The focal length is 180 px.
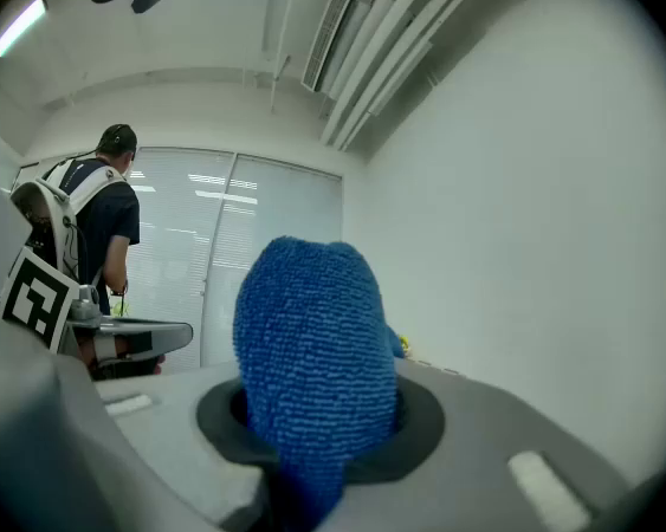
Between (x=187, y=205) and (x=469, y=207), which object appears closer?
(x=469, y=207)

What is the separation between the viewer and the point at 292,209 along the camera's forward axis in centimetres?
152.7

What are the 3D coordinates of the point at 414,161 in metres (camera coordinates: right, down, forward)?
(0.626, -0.786, 1.173)

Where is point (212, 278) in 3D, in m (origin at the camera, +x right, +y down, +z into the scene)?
(-0.913, 0.100, 1.192)

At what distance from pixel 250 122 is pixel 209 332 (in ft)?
6.762

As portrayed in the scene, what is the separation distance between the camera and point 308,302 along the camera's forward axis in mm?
63

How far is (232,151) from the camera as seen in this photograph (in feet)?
4.455

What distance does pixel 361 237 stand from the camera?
171.4cm

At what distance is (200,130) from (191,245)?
4.047 feet

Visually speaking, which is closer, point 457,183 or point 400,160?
point 457,183

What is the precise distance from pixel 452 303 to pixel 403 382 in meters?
0.967

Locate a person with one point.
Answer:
(91,232)

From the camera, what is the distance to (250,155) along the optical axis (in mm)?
1421

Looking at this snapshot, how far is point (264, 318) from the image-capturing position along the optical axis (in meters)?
0.060

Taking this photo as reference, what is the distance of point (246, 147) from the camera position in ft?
4.664

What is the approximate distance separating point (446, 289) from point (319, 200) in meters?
1.305

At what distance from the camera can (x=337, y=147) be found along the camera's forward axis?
1771 mm

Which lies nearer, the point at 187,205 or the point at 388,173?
the point at 187,205
